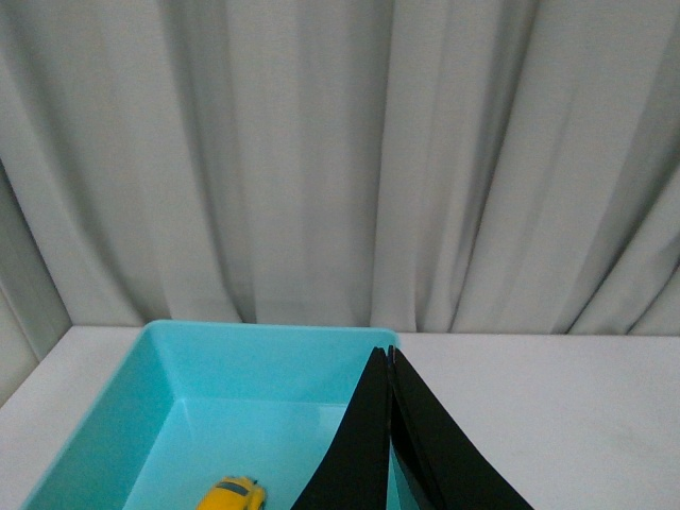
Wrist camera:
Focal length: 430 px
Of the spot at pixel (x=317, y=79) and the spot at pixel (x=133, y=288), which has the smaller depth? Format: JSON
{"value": "spot at pixel (x=317, y=79)"}
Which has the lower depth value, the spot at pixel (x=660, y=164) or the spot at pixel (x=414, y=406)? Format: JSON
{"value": "spot at pixel (x=414, y=406)"}
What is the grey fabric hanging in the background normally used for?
Covering a window or screening off an area
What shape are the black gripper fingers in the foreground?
They are long and taper to a narrow point at the top.
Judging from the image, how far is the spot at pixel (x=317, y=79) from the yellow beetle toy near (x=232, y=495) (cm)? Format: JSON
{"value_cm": 34.9}
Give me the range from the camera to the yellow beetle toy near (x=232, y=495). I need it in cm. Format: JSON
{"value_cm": 32.9}
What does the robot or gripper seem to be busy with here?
It seems to be picking up or putting down something small in an open container.
